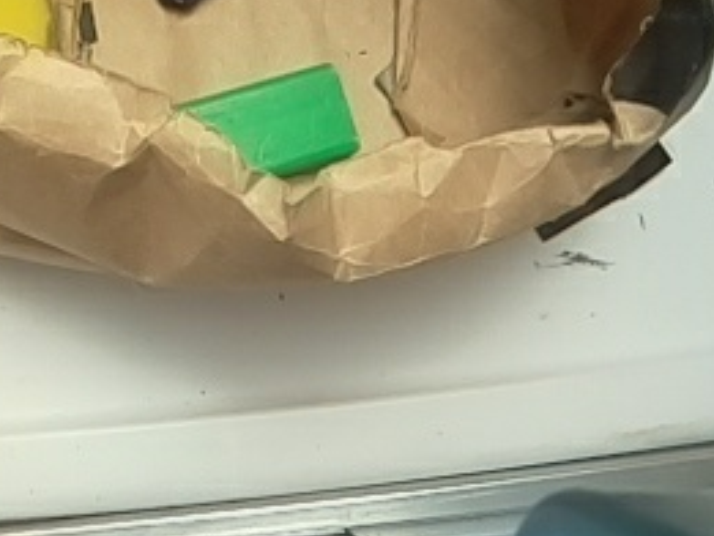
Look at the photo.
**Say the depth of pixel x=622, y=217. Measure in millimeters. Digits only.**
324

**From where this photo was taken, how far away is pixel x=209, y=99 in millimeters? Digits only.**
280

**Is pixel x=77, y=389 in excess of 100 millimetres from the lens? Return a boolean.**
true

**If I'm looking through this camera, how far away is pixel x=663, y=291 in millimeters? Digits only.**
325

